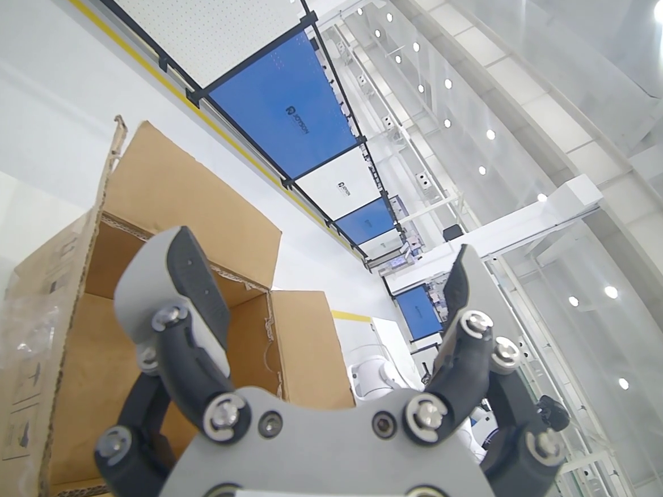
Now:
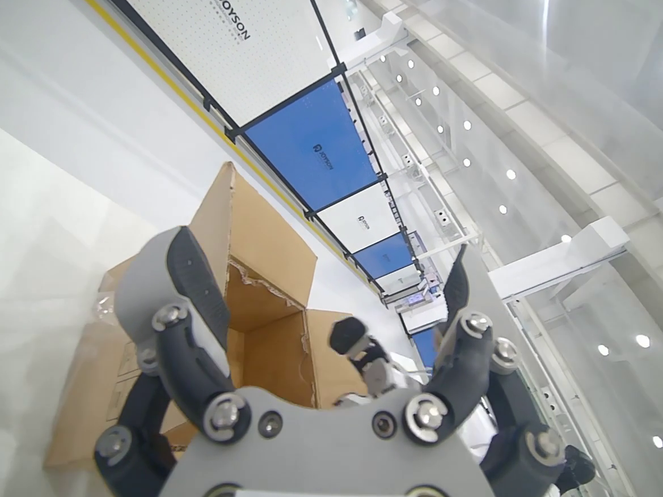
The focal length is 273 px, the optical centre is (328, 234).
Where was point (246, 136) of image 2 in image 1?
[211, 99]
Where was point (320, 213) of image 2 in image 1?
[298, 181]
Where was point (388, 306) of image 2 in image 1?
[371, 271]
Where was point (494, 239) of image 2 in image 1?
[473, 201]
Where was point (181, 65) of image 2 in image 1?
[129, 18]
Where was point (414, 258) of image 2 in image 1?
[396, 222]
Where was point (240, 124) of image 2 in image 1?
[203, 85]
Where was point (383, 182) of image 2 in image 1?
[363, 145]
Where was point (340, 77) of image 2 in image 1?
[312, 31]
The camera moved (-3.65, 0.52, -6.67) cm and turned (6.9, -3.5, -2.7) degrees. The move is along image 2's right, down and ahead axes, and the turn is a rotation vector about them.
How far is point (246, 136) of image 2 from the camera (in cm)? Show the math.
In image 1: (211, 99)
Lens distortion: small
Corrected for the turn = (211, 99) rotated by (-6.9, 3.5, 2.7) degrees = (241, 136)
Disparity in x = 241 - 246 = -5 px, too small to triangulate
Estimated depth ≈ 249.2 cm
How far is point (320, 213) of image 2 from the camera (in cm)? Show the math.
In image 1: (298, 181)
Lens distortion: small
Corrected for the turn = (298, 181) rotated by (-6.9, 3.5, 2.7) degrees = (317, 214)
Disparity in x = 317 - 320 = -3 px, too small to triangulate
Estimated depth ≈ 362.3 cm
